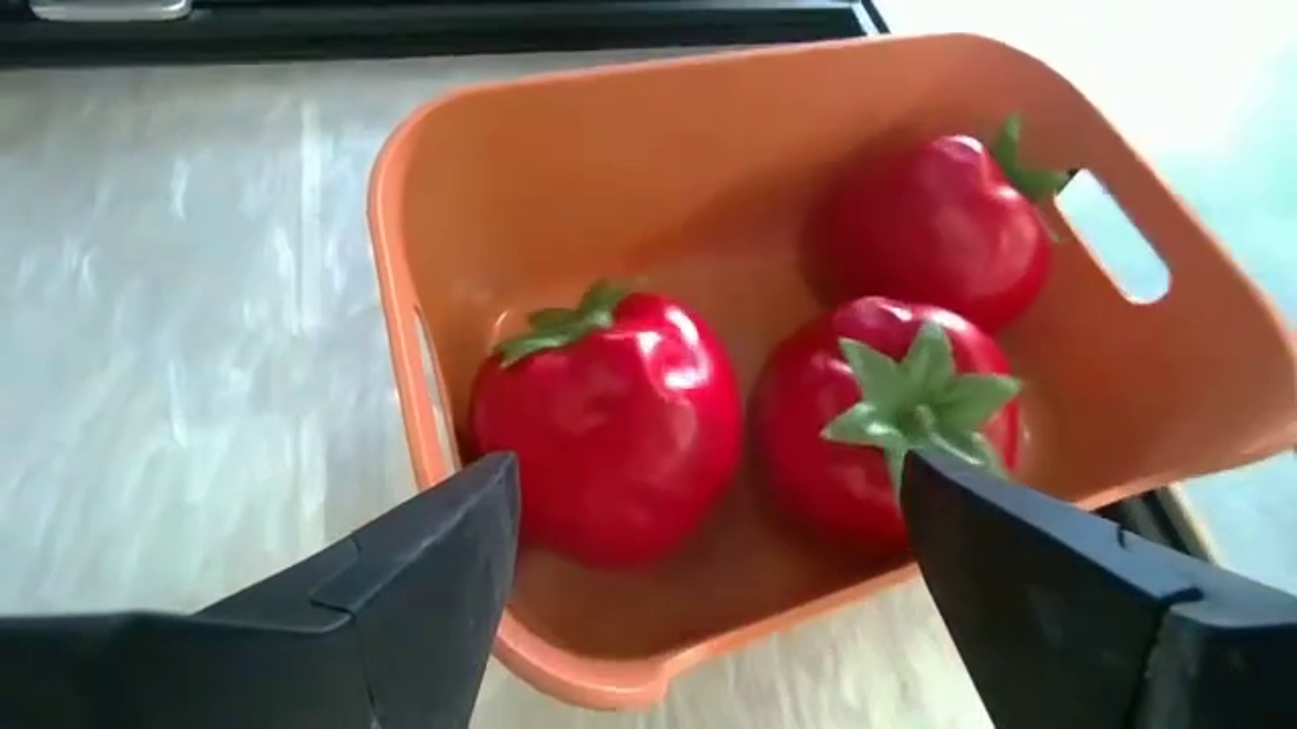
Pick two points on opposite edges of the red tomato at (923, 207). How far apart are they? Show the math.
Actual size ≈ 6.7 cm
Endpoints: (832, 188), (1050, 235)
Size in pixels = √((1050 - 832)² + (235 - 188)²) = 223 px
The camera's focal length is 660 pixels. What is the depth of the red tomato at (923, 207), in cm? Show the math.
Distance from the camera = focal length · actual size / size in pixels = 660 · 6.7 / 223 = 19.8 cm
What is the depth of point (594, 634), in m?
0.165
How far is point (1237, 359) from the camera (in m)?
0.163
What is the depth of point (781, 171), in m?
0.220
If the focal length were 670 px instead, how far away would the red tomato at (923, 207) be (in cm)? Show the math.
Distance from the camera = focal length · actual size / size in pixels = 670 · 6.7 / 223 = 20.1 cm
